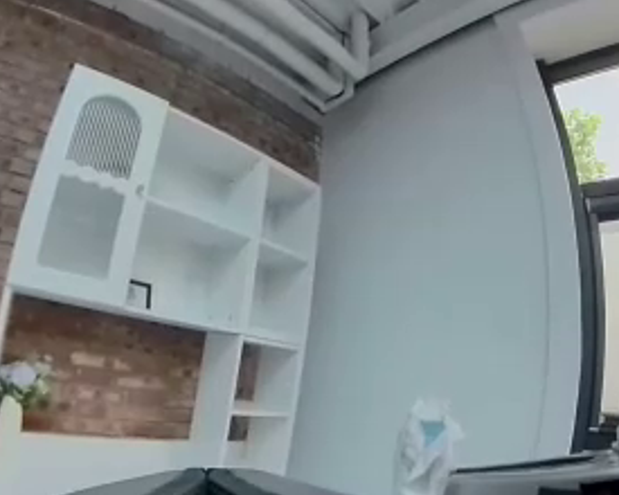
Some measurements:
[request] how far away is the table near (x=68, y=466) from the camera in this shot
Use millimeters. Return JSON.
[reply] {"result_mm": 669}
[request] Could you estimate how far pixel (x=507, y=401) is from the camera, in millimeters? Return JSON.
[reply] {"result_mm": 1036}
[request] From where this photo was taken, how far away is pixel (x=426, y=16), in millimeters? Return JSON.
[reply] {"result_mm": 1561}
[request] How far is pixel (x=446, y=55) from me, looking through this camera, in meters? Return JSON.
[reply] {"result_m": 1.616}
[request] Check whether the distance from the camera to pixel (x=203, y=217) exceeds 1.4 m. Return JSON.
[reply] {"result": false}
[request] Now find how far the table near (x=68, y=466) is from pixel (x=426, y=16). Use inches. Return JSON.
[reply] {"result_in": 91.0}
